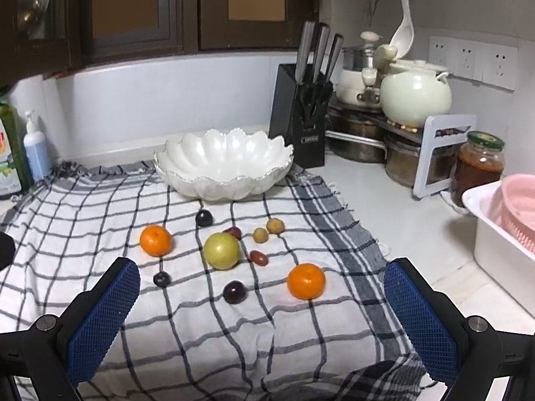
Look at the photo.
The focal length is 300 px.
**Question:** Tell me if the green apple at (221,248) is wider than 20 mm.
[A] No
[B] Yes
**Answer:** B

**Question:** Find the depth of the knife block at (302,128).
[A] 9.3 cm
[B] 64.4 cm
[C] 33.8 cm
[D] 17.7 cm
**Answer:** B

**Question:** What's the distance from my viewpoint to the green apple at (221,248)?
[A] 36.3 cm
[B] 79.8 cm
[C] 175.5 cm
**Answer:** A

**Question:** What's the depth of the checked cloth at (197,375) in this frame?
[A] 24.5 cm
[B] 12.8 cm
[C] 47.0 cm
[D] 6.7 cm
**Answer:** A

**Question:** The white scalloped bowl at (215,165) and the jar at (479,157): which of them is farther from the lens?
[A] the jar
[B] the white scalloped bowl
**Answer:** B

